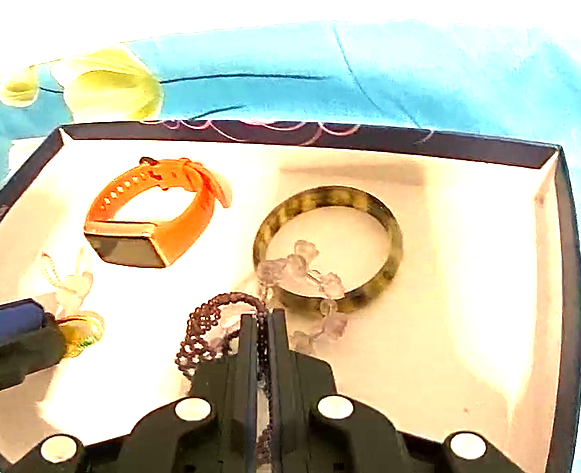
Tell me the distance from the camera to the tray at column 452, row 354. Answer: 5.5 inches
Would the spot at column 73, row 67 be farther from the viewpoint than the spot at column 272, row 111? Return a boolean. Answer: True
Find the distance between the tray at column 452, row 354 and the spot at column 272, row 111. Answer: 7.3 inches
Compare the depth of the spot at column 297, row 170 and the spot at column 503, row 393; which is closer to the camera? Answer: The spot at column 503, row 393
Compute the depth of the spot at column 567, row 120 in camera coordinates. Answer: 7.6 inches
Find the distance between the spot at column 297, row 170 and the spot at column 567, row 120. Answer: 6.0 inches
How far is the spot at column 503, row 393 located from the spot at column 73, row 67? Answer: 14.9 inches
